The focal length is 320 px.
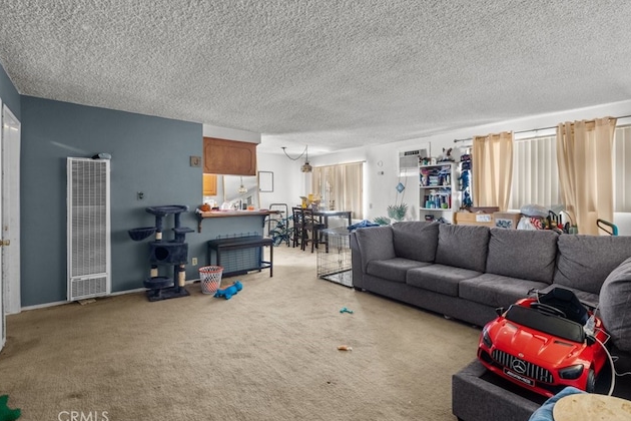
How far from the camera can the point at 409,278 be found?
339 cm

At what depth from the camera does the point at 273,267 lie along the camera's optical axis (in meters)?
5.53

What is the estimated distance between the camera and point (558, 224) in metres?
3.95

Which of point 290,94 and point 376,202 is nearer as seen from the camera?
point 290,94

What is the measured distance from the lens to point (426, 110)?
4.20 metres

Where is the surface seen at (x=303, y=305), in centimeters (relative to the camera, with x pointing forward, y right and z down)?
(359, -13, 108)

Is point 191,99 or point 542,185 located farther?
point 542,185

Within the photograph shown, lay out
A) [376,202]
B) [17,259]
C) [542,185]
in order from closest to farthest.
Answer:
[17,259] → [542,185] → [376,202]

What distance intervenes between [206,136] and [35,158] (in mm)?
2064

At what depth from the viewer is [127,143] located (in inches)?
161

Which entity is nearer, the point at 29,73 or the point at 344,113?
the point at 29,73

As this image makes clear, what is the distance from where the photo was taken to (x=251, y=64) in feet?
8.90

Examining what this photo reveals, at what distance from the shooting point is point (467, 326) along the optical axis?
9.79 feet

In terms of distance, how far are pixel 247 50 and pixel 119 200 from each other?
277cm

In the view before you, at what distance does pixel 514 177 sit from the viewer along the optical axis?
4.88 m

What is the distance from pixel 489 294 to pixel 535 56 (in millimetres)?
2019

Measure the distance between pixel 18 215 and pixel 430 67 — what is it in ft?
14.5

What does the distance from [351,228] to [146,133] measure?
10.3ft

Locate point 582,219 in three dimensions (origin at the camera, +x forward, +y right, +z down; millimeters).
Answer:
(4111, 3468, 113)

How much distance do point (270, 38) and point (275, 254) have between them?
5.03 metres

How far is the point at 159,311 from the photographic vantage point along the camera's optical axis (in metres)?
3.44

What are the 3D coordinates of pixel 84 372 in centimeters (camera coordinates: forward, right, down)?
(221, -162, 114)

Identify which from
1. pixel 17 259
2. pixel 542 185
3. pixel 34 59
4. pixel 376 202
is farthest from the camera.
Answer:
pixel 376 202
